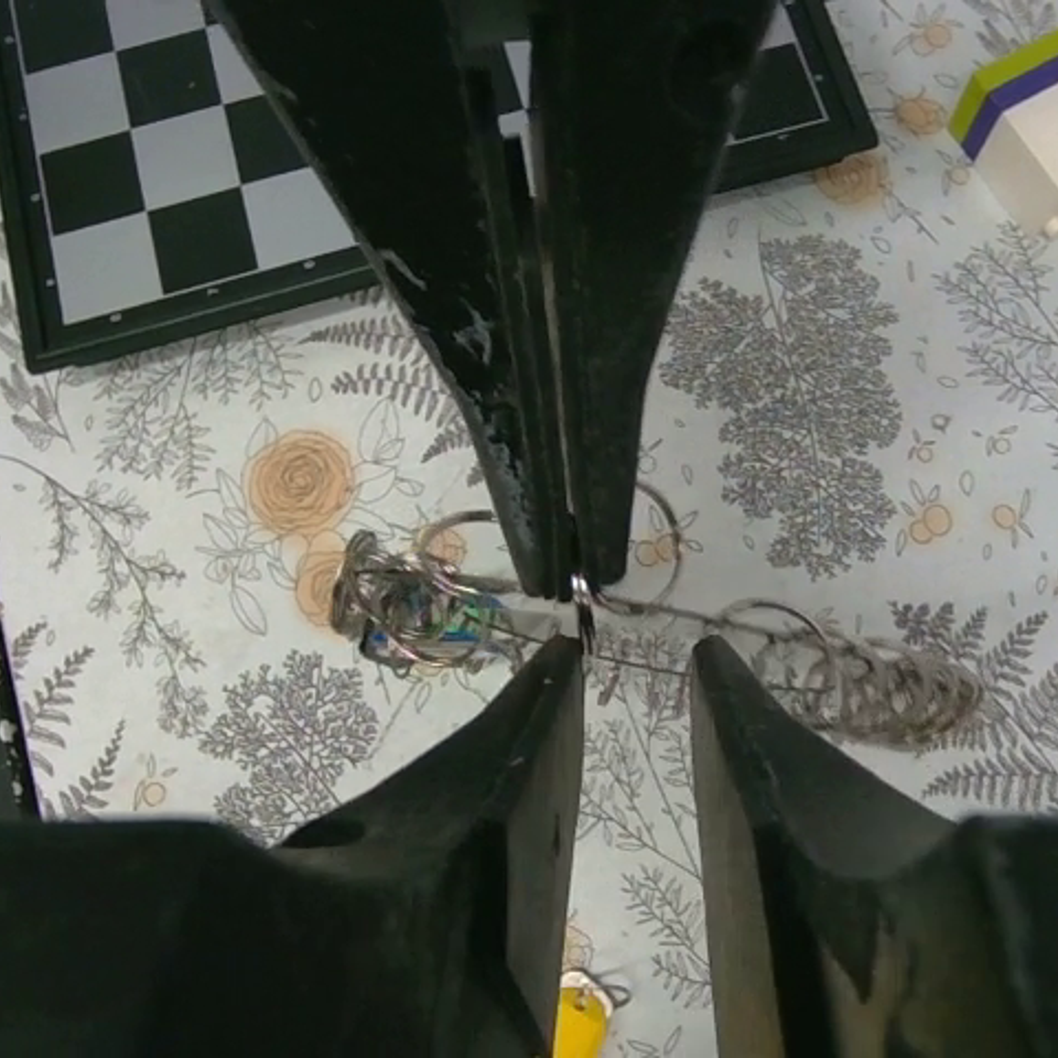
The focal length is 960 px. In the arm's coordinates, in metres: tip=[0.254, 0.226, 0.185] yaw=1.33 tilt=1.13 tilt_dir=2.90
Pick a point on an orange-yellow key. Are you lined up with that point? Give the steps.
Orange-yellow key: at (583, 1012)
Going straight down, the gripper lands at: (649, 725)
Offset right in the image ≈ -0.022 m
Offset up in the image ≈ -0.090 m
Image right, in the arm's axes = (cos(yaw), sin(yaw)) = (cos(1.33), sin(1.33)) = (0.238, 0.971)
Image up, in the arm's axes = (-sin(yaw), cos(yaw)) = (-0.971, 0.238)
Move = offset right · image right + offset up · image up = -0.022 · (0.238, 0.971) + (-0.090) · (-0.971, 0.238) = (0.082, -0.043) m
Goal = tip + move = (0.254, 0.226) + (0.082, -0.043) = (0.336, 0.183) m
Length of the move = √(0.082² + (-0.043)²) = 0.093 m
Lined up (within 0.02 m)? 0.093 ≥ 0.02, so no
